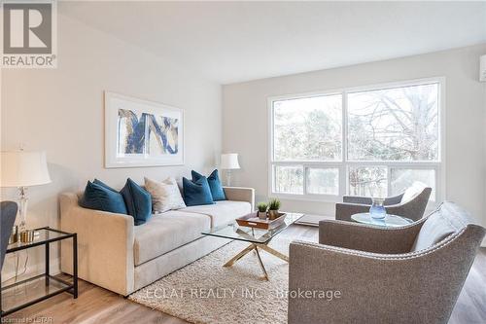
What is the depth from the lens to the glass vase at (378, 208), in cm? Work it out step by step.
Opposite edges: (377, 197), (377, 219)
Actual size across the line of sight ≈ 18.7 cm
Size in pixels = 219 − 197 = 22 px
Focal length ≈ 260 px
Distance from the camera = focal length × actual size / size in pixels = 260 × 18.7 / 22 = 221.0 cm
